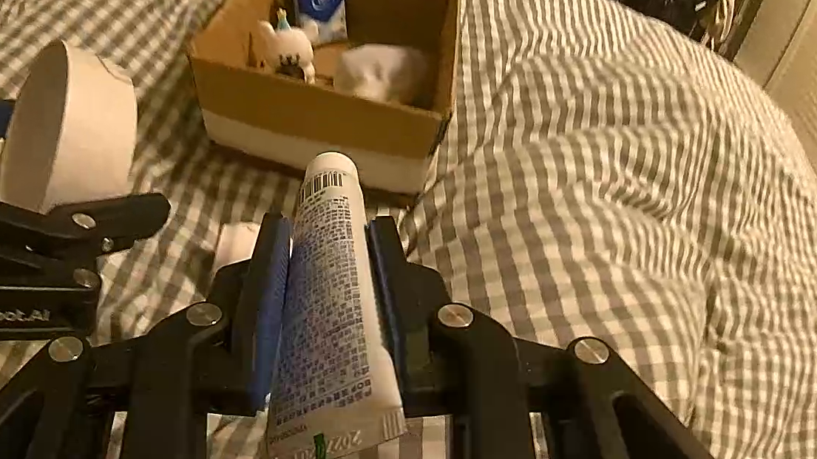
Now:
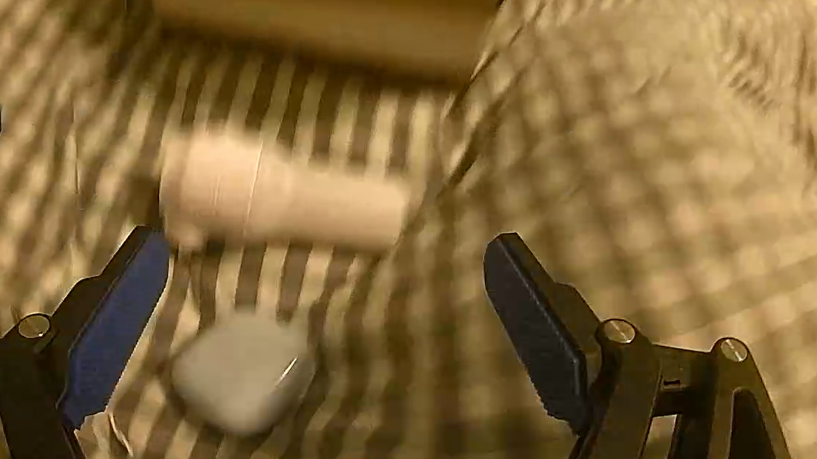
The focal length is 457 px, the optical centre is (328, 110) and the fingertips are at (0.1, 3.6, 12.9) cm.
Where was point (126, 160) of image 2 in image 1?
[186, 237]
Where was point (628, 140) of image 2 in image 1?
[505, 235]
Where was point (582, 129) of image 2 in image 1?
[479, 230]
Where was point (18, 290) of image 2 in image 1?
[118, 308]
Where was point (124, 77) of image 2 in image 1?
[182, 183]
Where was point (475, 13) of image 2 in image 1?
[417, 158]
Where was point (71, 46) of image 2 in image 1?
[147, 155]
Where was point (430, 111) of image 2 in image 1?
[390, 216]
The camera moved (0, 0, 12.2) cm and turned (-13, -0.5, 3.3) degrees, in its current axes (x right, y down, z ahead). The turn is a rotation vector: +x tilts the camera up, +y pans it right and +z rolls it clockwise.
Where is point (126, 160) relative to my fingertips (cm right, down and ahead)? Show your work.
Same point in image 1: (186, 237)
Lens distortion: small
Without the rotation = (186, 237) rotated by (13, 0.5, -3.3) degrees = (200, 138)
Shift in x = 200 - 126 = 74 px
Pixels from centre = 200 - 328 = -128 px
Depth = (focal length · move right - pixels from centre · move ahead) / shift = (457 · 0 - (-128) · 12.2) / 74 = (0 - (-1561.6)) / 74 = 1561.6 / 74 = 21.1 cm
Right of the camera ≈ -10.1 cm
Down from the camera ≈ 2.5 cm
From the fingertips = (right, down, depth) - fingertips = (-10.1, 2.5, 21.1) - (0.1, 3.6, 12.9) = (-10.2, -1.1, 8.2) cm
If I closed now, would that point be between the fingertips? no
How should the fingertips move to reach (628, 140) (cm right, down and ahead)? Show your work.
Same point in image 1: (505, 235)
Lens distortion: too large to triangulate
Estimated depth ≈ 14.9 cm
Right of the camera ≈ 11.6 cm
Down from the camera ≈ 1.2 cm
From the fingertips = (right, down, depth) - fingertips = (11.6, 1.2, 14.9) - (0.1, 3.6, 12.9) = (11.5, -2.4, 2.0) cm
If I closed now, would that point be between the fingertips? no
